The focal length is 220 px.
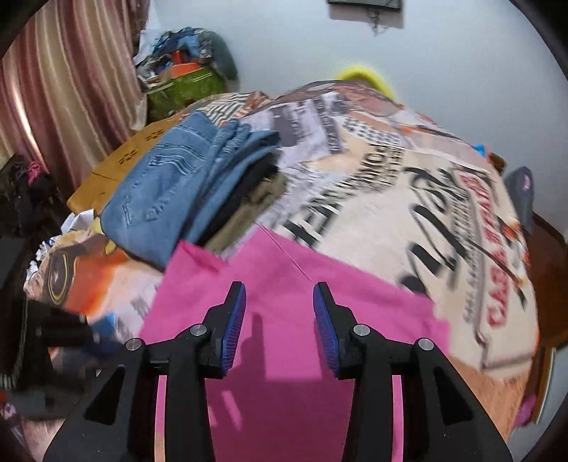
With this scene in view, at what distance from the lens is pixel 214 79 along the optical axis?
4.140 feet

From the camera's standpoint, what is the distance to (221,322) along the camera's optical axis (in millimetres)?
83

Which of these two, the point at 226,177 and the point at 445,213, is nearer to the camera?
the point at 445,213

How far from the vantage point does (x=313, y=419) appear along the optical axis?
0.345 feet

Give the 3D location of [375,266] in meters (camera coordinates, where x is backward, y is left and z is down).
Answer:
(-0.186, -0.089, 0.028)

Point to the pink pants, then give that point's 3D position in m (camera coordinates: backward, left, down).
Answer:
[284, 283], at (-0.171, -0.005, 0.038)

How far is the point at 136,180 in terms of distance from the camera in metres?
0.297

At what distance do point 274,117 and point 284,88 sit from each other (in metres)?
1.054

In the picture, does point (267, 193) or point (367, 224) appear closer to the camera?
point (367, 224)

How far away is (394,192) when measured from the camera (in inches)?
8.92

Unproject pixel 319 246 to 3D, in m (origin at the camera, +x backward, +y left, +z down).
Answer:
(-0.200, -0.039, 0.010)

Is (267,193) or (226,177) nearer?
(226,177)

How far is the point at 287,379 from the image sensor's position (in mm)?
127

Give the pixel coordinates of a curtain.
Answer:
(53,89)

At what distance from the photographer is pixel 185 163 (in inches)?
11.93

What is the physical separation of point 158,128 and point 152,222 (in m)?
0.701

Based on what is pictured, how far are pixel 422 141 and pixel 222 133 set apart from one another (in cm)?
38.5

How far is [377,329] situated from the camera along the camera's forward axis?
14.4 centimetres
